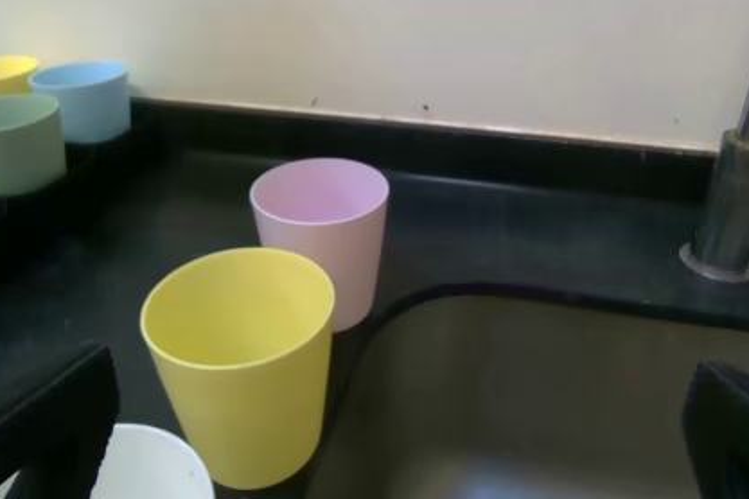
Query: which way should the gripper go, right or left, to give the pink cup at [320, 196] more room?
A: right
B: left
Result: A
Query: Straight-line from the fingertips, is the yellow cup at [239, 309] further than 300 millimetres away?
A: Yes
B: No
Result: B
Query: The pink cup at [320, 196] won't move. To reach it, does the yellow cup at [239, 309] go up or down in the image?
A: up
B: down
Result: A
